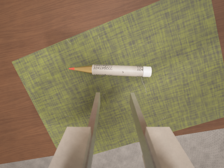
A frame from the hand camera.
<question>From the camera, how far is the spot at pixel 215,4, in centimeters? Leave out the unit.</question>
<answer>20.5</answer>
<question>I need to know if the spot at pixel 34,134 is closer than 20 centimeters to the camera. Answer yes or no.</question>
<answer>no</answer>
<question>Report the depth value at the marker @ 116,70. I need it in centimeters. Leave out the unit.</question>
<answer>21.6</answer>
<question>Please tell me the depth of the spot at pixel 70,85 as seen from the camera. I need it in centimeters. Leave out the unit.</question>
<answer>24.5</answer>
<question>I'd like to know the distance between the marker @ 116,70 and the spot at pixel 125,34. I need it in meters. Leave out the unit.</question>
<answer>0.064</answer>
